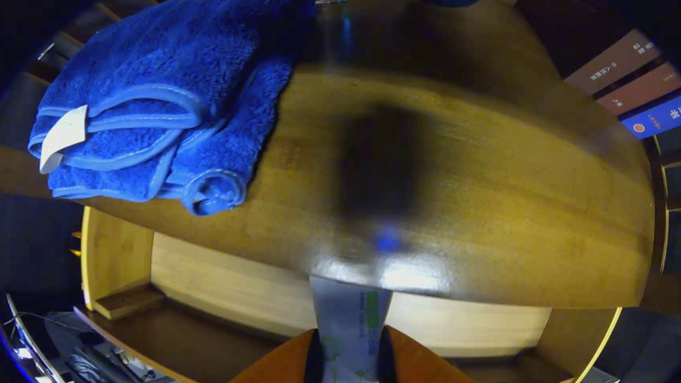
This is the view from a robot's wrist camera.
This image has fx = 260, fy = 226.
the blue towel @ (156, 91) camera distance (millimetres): 74
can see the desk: yes
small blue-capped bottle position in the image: not in the image
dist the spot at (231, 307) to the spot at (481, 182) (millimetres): 238
